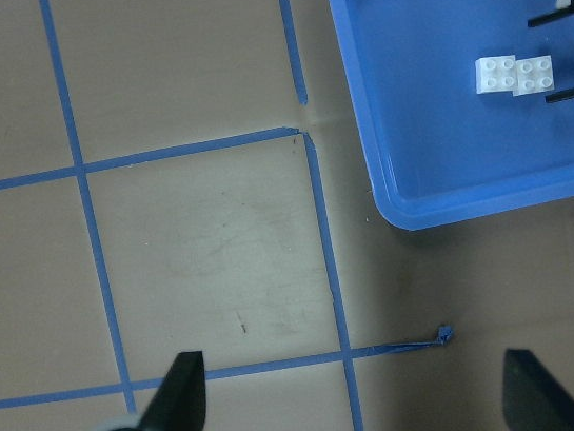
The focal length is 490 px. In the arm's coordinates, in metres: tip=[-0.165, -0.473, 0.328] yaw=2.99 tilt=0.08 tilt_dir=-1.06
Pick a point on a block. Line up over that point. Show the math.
Block: pixel (495, 72)
Where the gripper would land: (349, 219)
Error right in the image ≈ 0.139 m
Error up in the image ≈ 0.140 m
Image right, in the arm's axes = (cos(yaw), sin(yaw)) = (cos(2.99), sin(2.99)) = (-0.989, 0.151)
Image up, in the arm's axes = (-sin(yaw), cos(yaw)) = (-0.151, -0.989)
Move = error right · image right + error up · image up = 0.139 · (-0.989, 0.151) + 0.140 · (-0.151, -0.989) = (-0.159, -0.117) m
Goal = tip + move = (-0.165, -0.473) + (-0.159, -0.117) = (-0.324, -0.590) m
Distance to move = √((-0.159)² + (-0.117)²) = 0.197 m
Already lined up (within 0.02 m)? 0.197 ≥ 0.02, so no
